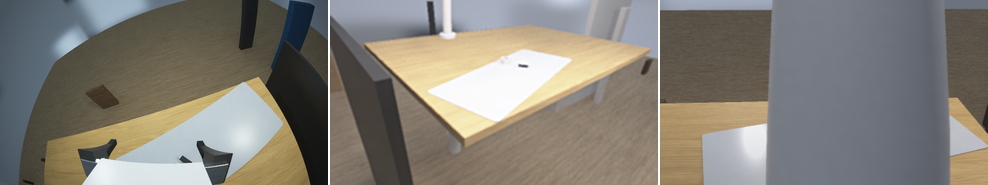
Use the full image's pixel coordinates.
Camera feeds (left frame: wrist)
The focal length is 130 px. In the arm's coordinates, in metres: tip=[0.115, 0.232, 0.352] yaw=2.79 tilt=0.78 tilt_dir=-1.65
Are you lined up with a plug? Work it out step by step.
Plug: pixel (183, 159)
Going straight down, the gripper lands at: (184, 162)
Error right in the picture: about 0.001 m
Error up in the picture: about 0.010 m
Picture right, in the arm's axes = (cos(yaw), sin(yaw)) = (cos(2.79), sin(2.79)) = (-0.939, 0.344)
Picture up, in the arm's axes = (-sin(yaw), cos(yaw)) = (-0.344, -0.939)
Move = error right * picture right + error up * picture up = 0.001 * (-0.939, 0.344) + 0.010 * (-0.344, -0.939) = (-0.004, -0.009) m
Goal = tip + move = (0.115, 0.232) + (-0.004, -0.009) = (0.111, 0.223) m
Length of the move = sqrt((-0.004)^2 + (-0.009)^2) = 0.010 m
Lined up (within 0.02 m)? 0.010 < 0.02, so yes
